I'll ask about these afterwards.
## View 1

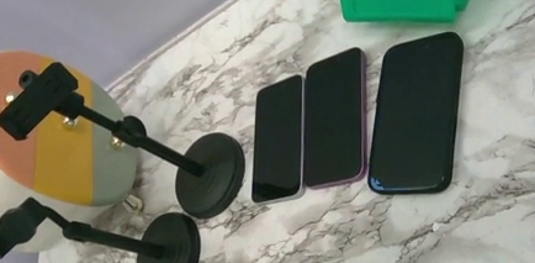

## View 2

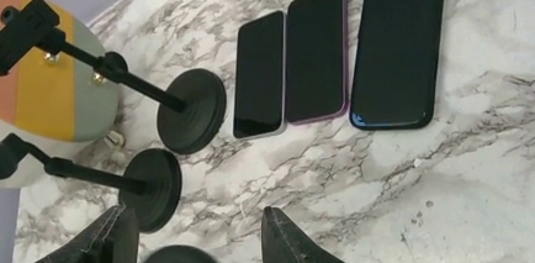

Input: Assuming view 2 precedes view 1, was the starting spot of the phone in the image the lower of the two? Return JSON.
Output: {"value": "no"}
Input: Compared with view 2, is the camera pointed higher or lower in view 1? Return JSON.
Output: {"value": "higher"}
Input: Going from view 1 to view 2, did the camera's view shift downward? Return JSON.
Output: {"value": "yes"}
